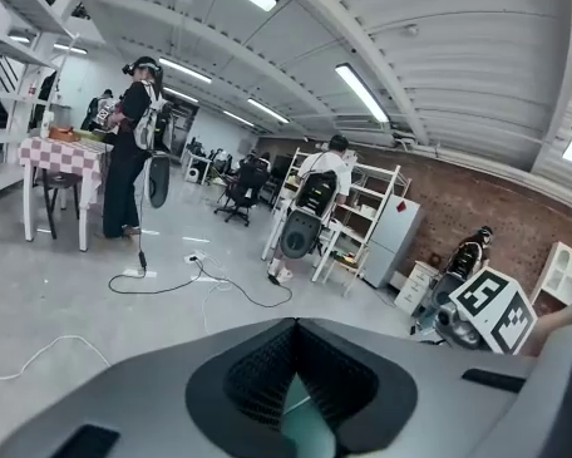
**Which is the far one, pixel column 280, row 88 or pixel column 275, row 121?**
Pixel column 275, row 121.

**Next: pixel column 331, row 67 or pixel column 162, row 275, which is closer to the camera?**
Pixel column 162, row 275.

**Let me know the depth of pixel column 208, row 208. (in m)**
3.37 m.

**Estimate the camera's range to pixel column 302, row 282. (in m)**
2.15 m.

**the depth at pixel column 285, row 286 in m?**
1.93 m.

